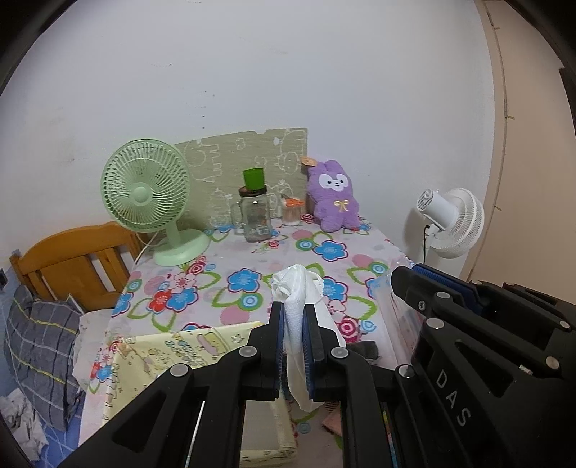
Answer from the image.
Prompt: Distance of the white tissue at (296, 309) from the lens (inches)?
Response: 4.6 in

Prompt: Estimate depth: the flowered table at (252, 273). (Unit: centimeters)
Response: 47.6 cm

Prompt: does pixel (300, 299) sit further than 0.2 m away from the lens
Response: No

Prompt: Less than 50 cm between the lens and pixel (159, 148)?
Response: Yes

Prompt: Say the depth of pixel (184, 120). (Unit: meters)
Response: 0.492 m

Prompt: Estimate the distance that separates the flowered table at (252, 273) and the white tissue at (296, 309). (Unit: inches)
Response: 14.6 in

